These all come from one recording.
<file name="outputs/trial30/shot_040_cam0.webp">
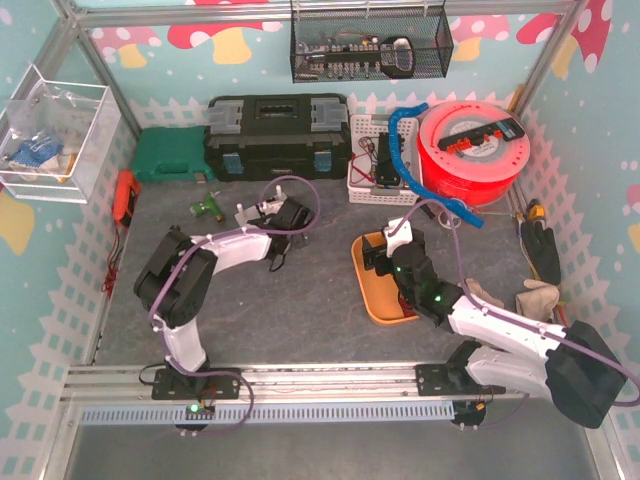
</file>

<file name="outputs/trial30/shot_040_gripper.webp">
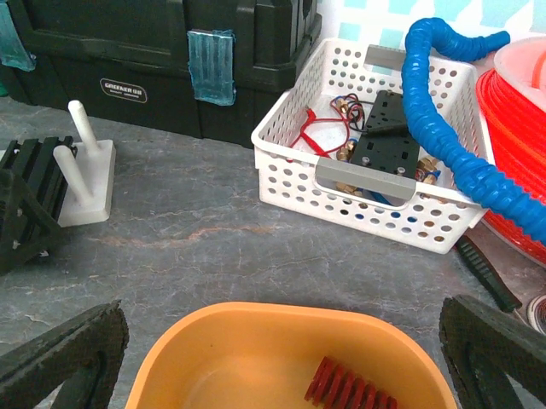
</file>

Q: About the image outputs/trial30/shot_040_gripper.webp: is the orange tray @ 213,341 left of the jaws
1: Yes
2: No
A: 1
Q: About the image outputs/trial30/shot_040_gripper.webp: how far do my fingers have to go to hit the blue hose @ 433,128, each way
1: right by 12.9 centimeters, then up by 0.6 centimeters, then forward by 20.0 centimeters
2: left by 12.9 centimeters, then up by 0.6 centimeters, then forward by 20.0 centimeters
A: 1
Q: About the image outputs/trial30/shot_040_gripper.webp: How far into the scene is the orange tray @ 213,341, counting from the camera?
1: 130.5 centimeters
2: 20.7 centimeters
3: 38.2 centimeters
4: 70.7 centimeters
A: 2
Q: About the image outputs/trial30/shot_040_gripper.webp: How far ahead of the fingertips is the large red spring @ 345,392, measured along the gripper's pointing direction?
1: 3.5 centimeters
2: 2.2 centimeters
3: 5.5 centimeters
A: 3
